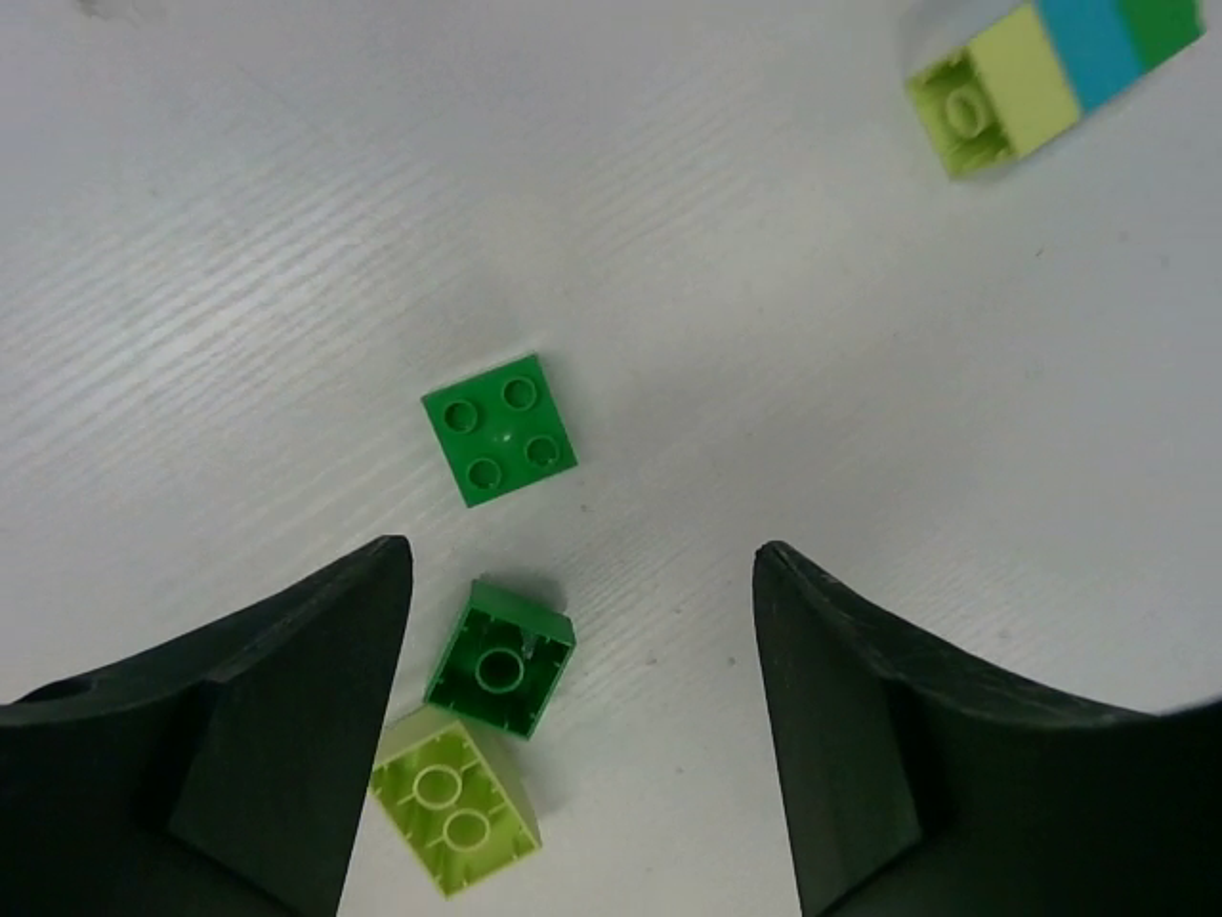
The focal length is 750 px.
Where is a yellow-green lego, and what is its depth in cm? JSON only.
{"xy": [447, 784], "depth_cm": 21.0}
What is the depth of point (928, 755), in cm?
6.7
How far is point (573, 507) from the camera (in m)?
0.217
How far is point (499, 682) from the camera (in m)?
0.203
